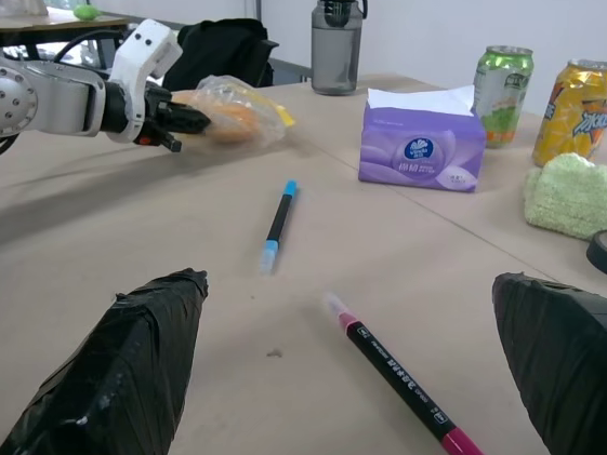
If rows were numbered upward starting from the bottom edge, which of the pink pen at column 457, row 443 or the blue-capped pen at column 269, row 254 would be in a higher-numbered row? the blue-capped pen
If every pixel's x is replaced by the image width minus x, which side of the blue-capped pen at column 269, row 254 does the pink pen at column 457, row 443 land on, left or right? left
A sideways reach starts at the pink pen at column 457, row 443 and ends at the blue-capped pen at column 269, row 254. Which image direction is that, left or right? left
